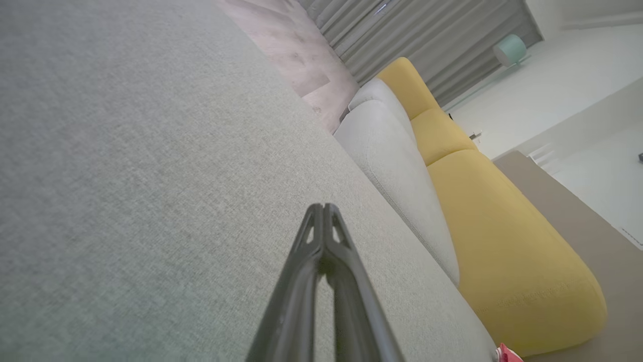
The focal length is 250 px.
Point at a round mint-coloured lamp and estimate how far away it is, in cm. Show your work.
Pixel: (510, 49)
Edge pixels: (501, 40), (520, 62)
Span in pixels = √((520 - 501)² + (62 - 40)²) = 29 px
True span ≈ 30.6 cm
Depth = focal length · true span / span in pixels = 250 · 30.6 / 29 = 263.8 cm
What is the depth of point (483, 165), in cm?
131.3
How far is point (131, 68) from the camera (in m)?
0.17
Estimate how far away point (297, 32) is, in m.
2.22
